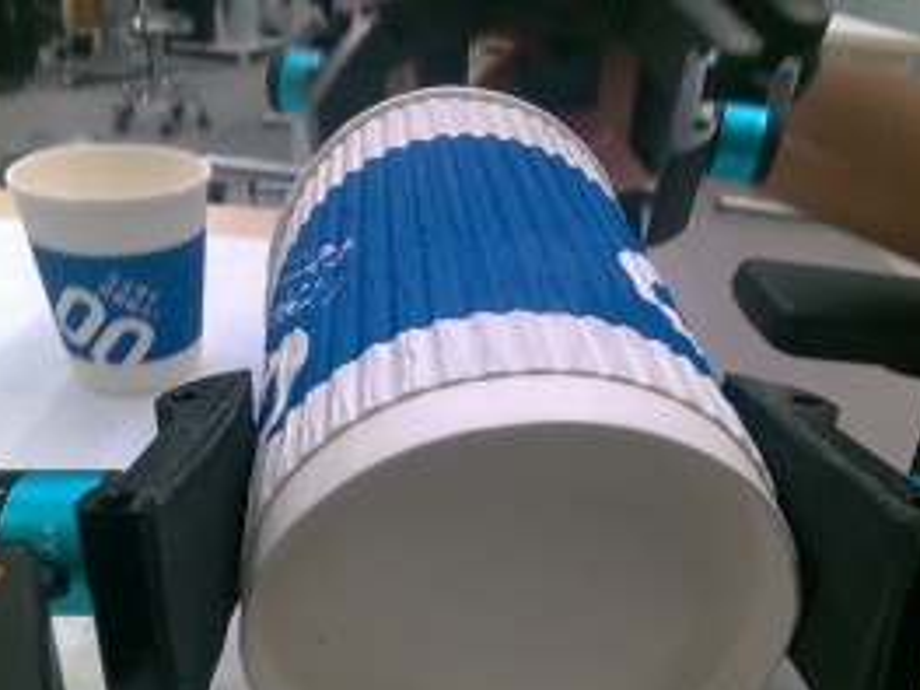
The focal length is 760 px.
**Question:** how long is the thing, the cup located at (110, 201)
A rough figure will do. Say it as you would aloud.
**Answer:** eleven centimetres

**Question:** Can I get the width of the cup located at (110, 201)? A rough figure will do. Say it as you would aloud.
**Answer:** six centimetres

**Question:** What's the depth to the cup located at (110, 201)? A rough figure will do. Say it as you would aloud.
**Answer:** twenty-eight centimetres

